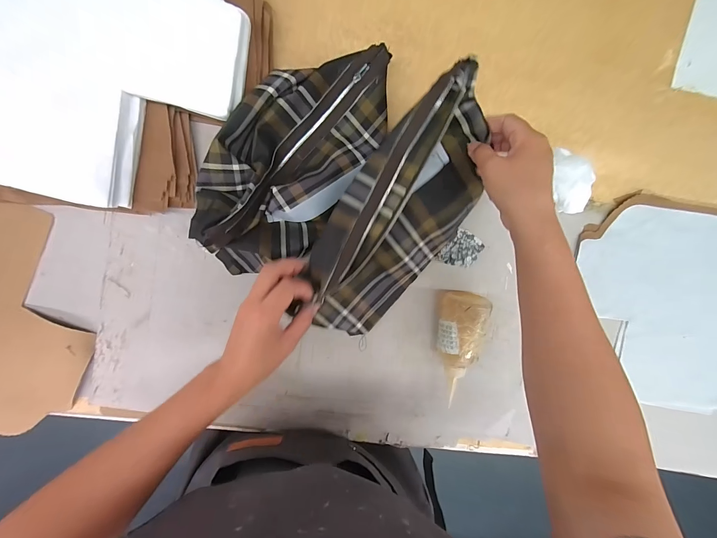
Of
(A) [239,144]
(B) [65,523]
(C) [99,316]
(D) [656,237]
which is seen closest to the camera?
(B) [65,523]

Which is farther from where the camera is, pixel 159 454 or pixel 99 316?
pixel 99 316

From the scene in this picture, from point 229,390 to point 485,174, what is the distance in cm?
32.2

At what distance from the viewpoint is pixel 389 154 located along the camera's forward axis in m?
0.321

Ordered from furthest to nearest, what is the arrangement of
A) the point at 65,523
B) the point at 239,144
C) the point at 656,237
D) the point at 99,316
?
the point at 656,237
the point at 99,316
the point at 239,144
the point at 65,523

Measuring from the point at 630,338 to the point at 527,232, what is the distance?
1.255 feet

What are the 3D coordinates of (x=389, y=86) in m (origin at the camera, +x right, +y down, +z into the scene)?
(0.041, -0.245, 0.413)

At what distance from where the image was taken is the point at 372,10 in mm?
399

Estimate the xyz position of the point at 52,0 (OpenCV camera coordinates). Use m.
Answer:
(-0.327, -0.287, 0.328)

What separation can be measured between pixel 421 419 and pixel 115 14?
2.135 feet

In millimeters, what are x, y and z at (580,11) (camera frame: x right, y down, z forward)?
(300, -347, 415)

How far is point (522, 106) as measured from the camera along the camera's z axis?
422 mm

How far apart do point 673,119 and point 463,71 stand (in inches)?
15.07

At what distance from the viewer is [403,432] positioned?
0.472m

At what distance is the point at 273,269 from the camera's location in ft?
1.065

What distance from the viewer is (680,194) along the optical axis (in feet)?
1.521

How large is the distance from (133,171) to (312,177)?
216 millimetres

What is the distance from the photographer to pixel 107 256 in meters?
0.415

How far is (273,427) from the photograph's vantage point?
46.2 centimetres

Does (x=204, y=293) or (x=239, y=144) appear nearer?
(x=239, y=144)

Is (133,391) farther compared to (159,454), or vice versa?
(133,391)

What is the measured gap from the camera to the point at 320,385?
1.494 ft

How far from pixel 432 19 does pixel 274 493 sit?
558 millimetres
